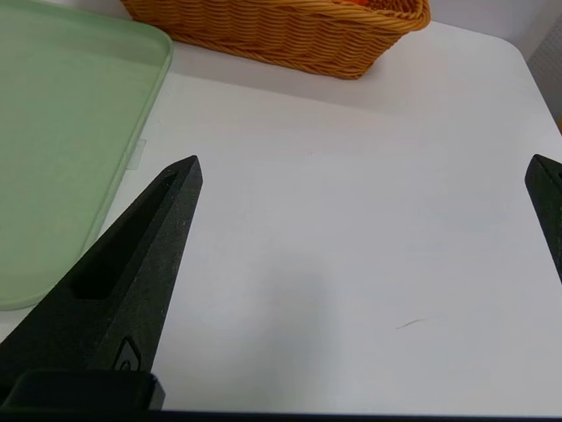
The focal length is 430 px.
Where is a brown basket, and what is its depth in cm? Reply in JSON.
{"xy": [224, 11], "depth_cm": 36.1}
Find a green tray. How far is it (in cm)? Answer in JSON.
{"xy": [34, 75], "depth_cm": 33.0}
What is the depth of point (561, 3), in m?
0.56
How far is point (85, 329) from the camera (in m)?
0.07
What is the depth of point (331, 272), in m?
0.29
